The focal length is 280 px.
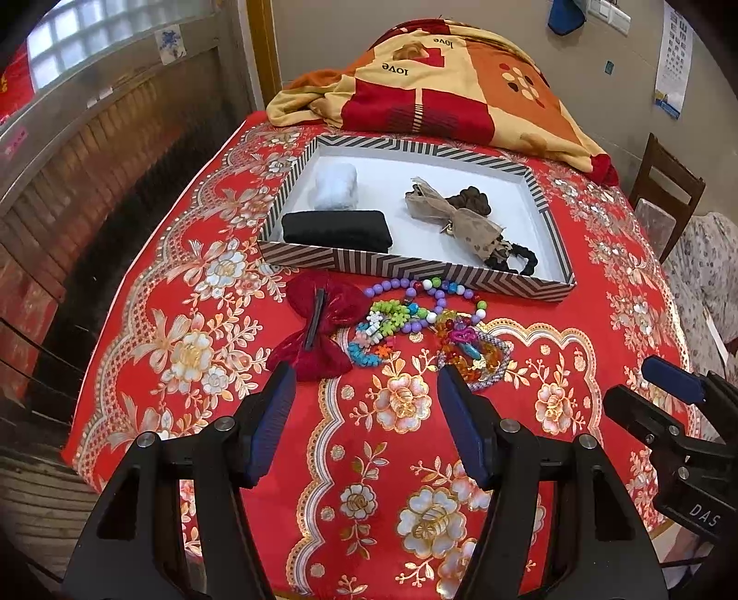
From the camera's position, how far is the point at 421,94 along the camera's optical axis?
1.400 ft

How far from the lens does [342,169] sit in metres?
0.311

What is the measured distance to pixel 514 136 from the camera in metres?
0.403

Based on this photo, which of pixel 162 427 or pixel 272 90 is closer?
pixel 162 427

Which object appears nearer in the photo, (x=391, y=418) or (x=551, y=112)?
(x=391, y=418)

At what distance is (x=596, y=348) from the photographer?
0.782 feet

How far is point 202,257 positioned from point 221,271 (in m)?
0.042

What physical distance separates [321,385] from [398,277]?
12.4cm

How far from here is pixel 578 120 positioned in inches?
23.60

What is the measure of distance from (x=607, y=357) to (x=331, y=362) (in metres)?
0.303

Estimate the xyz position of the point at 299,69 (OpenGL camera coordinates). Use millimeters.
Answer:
(-205, 724, -647)

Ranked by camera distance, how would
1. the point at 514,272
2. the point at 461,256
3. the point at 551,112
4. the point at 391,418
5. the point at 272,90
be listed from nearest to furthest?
the point at 391,418 → the point at 514,272 → the point at 461,256 → the point at 551,112 → the point at 272,90

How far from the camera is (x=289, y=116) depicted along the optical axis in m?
0.461

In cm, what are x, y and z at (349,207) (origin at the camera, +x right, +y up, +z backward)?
(-1.6, 10.3, -29.4)

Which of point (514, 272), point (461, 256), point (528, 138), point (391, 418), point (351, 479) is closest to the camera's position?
point (351, 479)

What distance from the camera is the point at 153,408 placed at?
8.13 inches

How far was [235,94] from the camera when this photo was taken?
557mm

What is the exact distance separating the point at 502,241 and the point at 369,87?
40.7 centimetres

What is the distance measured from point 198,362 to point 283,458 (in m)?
0.121

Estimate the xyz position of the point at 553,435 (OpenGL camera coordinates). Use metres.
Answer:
(0.172, -0.121, -0.197)

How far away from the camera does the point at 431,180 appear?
367 millimetres

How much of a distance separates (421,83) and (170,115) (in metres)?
0.510

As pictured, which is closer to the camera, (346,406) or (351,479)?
(351,479)
